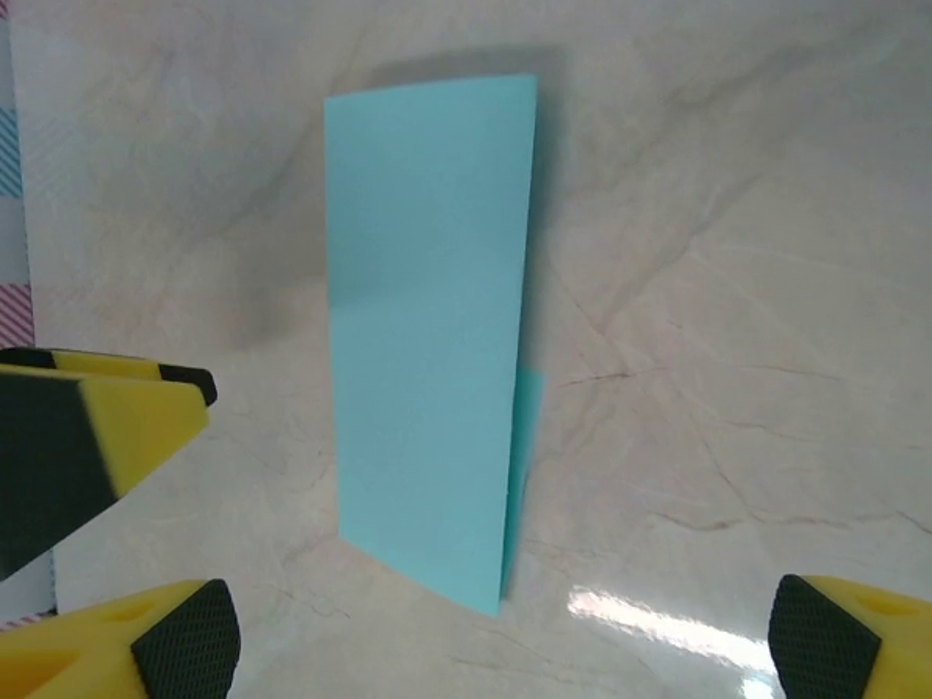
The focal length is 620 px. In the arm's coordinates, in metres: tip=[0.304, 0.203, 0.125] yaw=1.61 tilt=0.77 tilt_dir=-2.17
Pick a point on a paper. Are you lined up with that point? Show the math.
Paper: pixel (429, 160)
Where the gripper would land if it went straight down: (731, 486)
Gap right in the picture: about -0.105 m
Gap up in the picture: about 0.112 m
Picture right, in the arm's axes = (cos(yaw), sin(yaw)) = (cos(1.61), sin(1.61)) = (-0.039, 0.999)
Picture up, in the arm's axes = (-sin(yaw), cos(yaw)) = (-0.999, -0.039)
Move = gap right * picture right + gap up * picture up = -0.105 * (-0.039, 0.999) + 0.112 * (-0.999, -0.039) = (-0.108, -0.109) m
Goal = tip + move = (0.304, 0.203) + (-0.108, -0.109) = (0.196, 0.094) m
Distance to move = sqrt((-0.108)^2 + (-0.109)^2) = 0.153 m
Lined up (within 0.02 m)? 0.153 >= 0.02, so no
